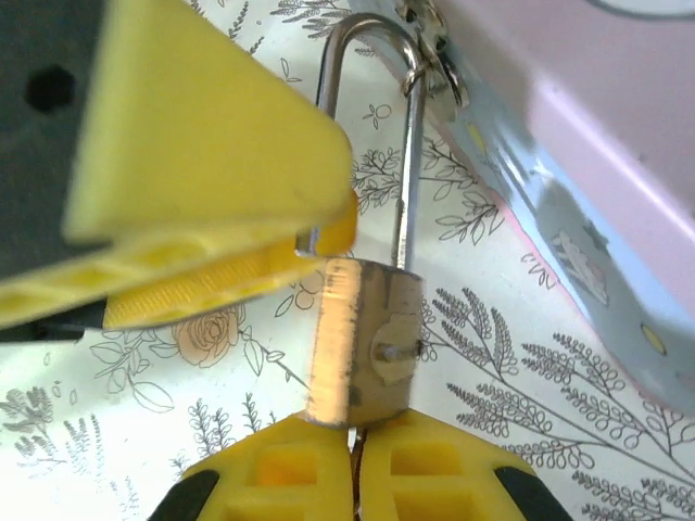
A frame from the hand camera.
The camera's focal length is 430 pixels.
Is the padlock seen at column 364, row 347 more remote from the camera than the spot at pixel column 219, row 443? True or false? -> False.
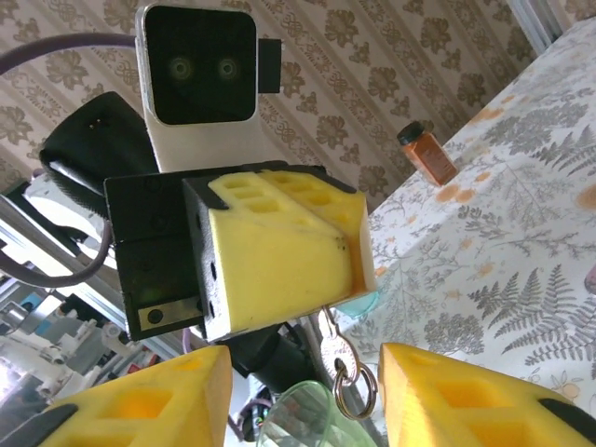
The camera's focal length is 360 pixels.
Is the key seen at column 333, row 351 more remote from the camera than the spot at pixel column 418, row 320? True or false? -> False.
